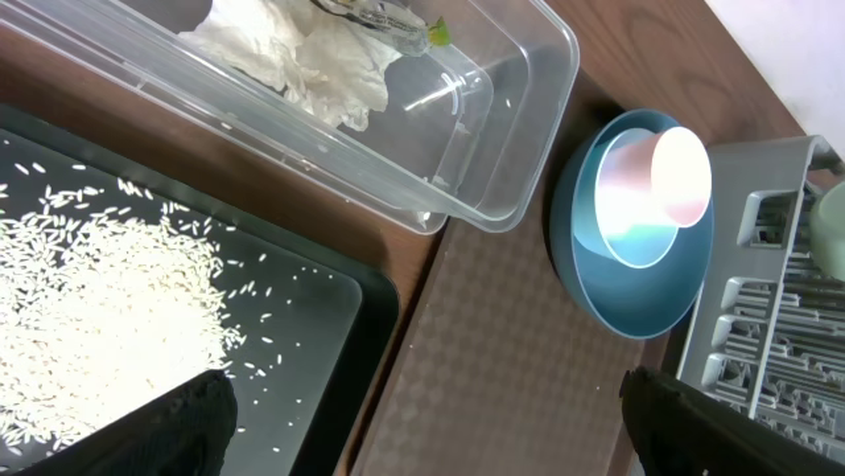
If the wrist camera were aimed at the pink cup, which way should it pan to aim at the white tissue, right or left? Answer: left
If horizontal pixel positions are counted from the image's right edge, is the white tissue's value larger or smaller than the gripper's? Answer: larger
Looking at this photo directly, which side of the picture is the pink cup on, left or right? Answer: right
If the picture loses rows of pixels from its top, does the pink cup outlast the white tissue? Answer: yes
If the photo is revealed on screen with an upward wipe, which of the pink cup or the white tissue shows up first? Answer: the pink cup
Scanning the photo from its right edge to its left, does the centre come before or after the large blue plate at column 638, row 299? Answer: after
